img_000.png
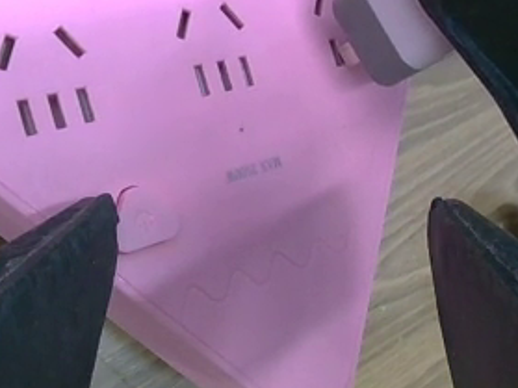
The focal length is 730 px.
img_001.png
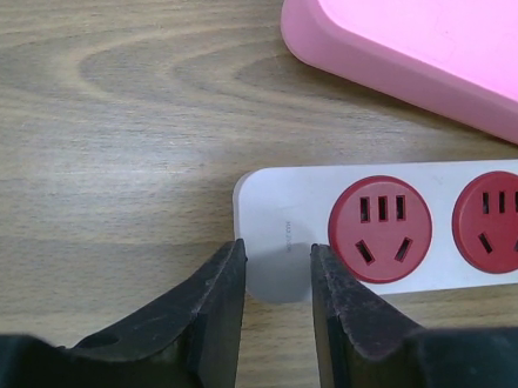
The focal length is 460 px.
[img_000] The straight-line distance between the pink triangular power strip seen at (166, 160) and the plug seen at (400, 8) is 6.2 cm.
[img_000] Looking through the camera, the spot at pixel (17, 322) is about 10.2 cm away.
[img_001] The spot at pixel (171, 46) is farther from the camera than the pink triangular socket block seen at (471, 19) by 3.2 cm.
